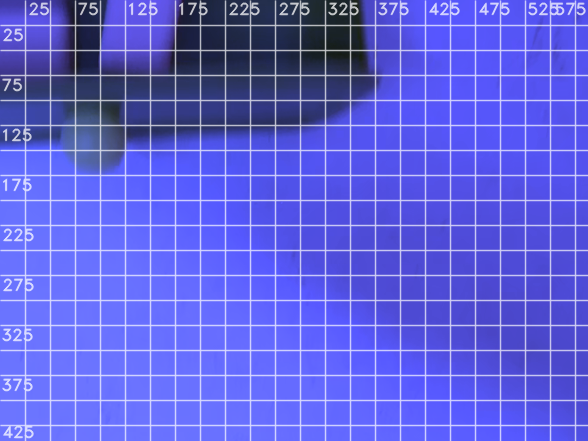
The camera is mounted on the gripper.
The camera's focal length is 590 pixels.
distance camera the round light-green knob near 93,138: roughly 0.193 m
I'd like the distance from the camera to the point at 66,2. roughly 0.210 m
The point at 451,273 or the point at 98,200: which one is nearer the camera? the point at 98,200
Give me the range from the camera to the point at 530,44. roughly 0.290 m
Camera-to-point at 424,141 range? roughly 0.273 m
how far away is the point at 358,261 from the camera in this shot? roughly 0.260 m
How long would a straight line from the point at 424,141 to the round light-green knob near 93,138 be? roughly 0.146 m
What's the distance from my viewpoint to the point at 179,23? roughly 0.246 m
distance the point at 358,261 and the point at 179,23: roughly 0.121 m
